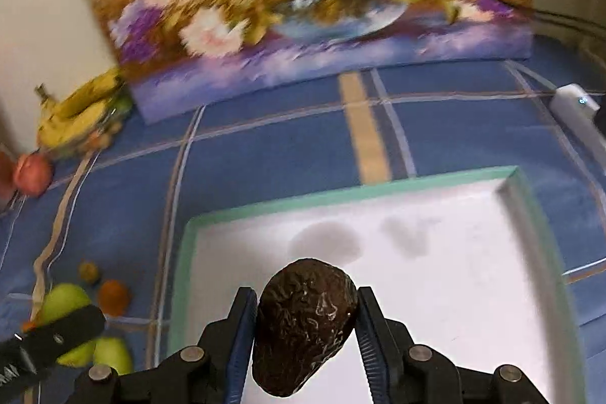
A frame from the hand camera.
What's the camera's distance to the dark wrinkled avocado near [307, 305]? Around 9.9 centimeters
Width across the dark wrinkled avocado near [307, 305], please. Around 3.3 centimeters
